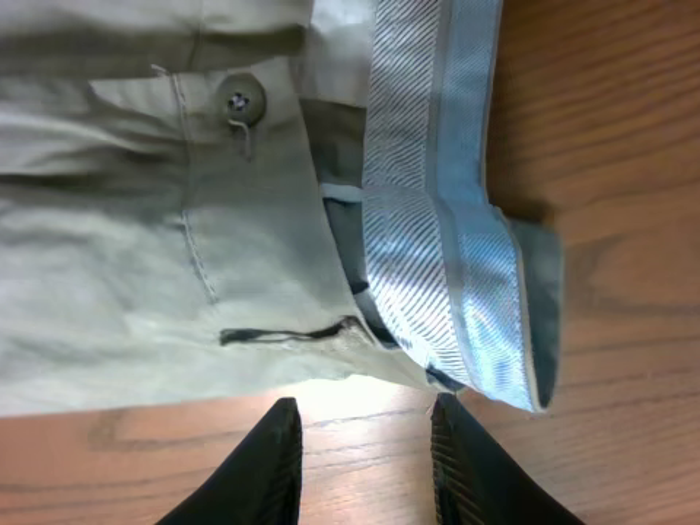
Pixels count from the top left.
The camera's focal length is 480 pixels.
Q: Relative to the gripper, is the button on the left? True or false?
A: True
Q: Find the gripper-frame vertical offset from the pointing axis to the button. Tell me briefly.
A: 5.5 centimetres up in the wrist view.
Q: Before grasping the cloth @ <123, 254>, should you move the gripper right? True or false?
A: False
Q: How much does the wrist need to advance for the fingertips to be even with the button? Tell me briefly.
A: Approx. 10.3 centimetres.
